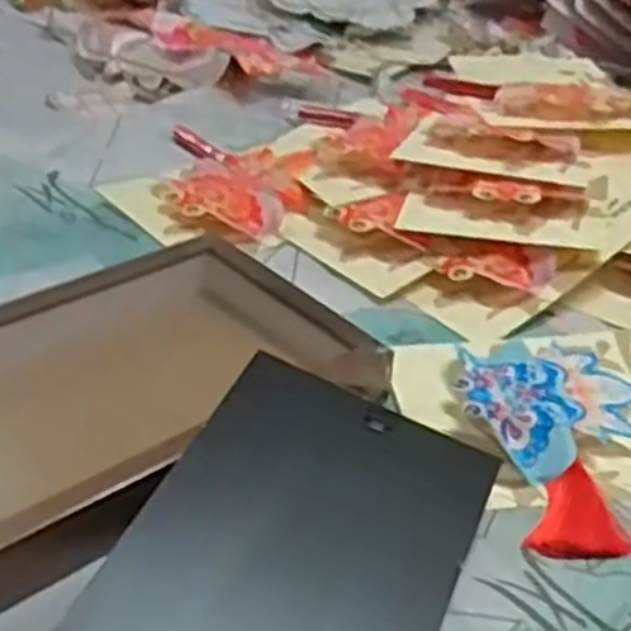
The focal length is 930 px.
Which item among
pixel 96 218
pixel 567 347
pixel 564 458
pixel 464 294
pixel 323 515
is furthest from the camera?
pixel 96 218

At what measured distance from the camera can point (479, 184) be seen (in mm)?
812

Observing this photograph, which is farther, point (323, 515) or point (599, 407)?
point (599, 407)

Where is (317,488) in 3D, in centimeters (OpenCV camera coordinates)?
(0.1, 10.1, 53.4)

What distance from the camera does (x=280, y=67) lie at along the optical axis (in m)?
1.119

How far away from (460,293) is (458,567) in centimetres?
30.5

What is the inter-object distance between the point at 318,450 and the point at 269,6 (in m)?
0.874

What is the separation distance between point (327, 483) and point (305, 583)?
69 millimetres

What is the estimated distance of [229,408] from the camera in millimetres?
562

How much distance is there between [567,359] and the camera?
0.671 metres

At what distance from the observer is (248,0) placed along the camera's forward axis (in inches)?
50.94

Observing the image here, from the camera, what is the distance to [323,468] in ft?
1.787

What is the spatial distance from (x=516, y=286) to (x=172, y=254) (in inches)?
10.73

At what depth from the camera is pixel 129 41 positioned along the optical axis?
46.03 inches

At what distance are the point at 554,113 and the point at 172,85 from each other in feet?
1.417

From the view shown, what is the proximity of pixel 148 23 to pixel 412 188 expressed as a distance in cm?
49.7

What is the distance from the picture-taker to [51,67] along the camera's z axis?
44.82 inches

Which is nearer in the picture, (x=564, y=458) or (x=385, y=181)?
(x=564, y=458)

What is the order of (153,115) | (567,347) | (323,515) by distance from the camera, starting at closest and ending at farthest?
(323,515) < (567,347) < (153,115)

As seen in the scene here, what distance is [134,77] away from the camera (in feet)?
3.645

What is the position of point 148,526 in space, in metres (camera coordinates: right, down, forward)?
(-0.088, 0.112, 0.488)

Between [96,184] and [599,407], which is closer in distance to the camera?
[599,407]

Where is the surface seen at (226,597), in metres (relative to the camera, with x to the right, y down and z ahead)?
(-0.046, 0.145, 0.468)
